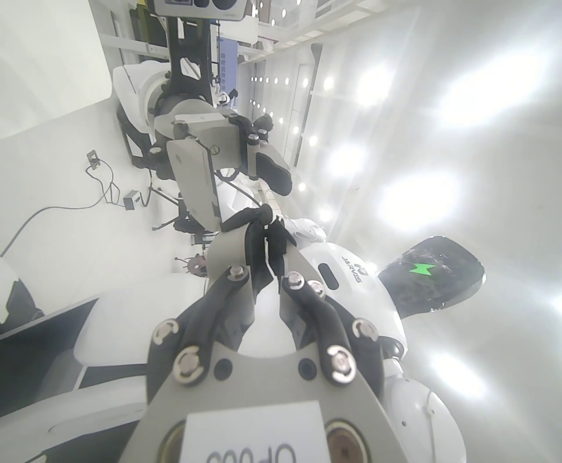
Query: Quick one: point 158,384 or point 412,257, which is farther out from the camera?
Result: point 412,257
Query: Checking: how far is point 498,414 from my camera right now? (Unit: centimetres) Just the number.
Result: 344.7
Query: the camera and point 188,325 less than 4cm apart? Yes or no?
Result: No
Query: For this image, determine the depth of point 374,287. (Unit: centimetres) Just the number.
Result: 41.9
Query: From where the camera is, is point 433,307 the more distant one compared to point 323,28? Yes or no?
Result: No
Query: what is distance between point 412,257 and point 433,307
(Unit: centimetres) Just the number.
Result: 13.2
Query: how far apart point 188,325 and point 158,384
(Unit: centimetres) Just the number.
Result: 1.8
